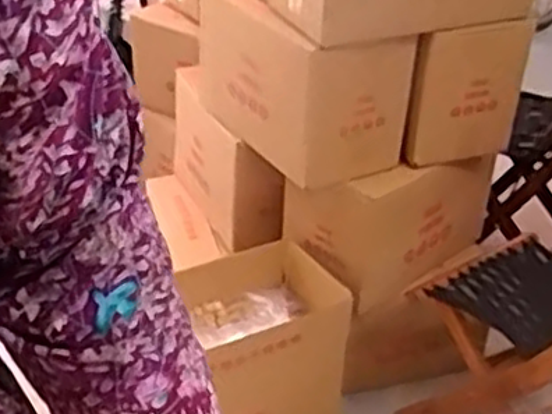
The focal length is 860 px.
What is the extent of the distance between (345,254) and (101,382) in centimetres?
112.1

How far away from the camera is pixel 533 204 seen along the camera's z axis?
2.078 metres

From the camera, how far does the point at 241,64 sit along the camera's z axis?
149.9 cm

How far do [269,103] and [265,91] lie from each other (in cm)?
2.4

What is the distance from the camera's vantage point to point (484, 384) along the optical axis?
145.8 cm

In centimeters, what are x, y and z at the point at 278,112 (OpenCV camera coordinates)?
(0.2, -15.0, 140.8)

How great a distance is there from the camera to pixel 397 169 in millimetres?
1484

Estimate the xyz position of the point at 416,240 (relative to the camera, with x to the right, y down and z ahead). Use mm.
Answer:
(253, 63, 1584)

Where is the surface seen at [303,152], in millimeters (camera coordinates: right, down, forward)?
(42, -84, 1387)

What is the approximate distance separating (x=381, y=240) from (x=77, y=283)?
1.160m

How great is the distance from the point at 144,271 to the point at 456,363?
4.763ft

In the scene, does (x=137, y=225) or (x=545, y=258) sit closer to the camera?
(x=137, y=225)

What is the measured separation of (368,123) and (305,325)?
371mm

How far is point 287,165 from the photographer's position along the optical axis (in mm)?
1435

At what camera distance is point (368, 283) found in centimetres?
155.0

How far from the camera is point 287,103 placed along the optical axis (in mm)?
1382

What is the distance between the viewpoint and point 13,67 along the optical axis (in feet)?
0.958

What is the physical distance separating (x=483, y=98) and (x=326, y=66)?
1.032 ft

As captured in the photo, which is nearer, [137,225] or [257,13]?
[137,225]

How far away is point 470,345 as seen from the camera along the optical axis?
1.475 metres
